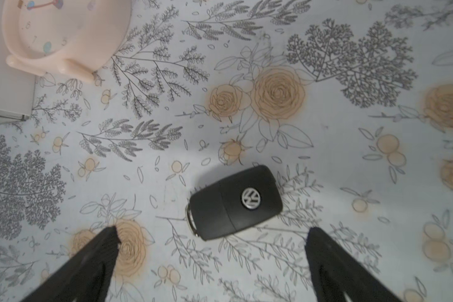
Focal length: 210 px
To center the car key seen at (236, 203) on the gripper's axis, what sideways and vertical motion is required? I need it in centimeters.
Right by 1.6 centimetres, down by 2.1 centimetres.

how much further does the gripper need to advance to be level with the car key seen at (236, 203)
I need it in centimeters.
4.0 centimetres.

